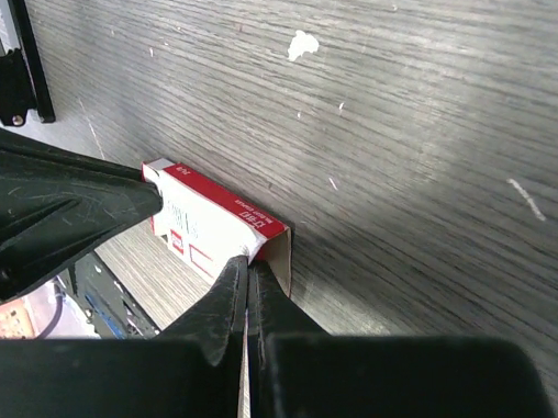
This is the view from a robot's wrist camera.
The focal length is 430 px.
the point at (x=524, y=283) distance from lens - 9.1cm.
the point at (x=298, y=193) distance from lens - 13.3cm.
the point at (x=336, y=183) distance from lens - 12.0cm.
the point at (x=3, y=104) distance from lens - 27.4cm.
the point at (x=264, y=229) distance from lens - 13.7cm.
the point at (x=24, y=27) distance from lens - 27.0cm.
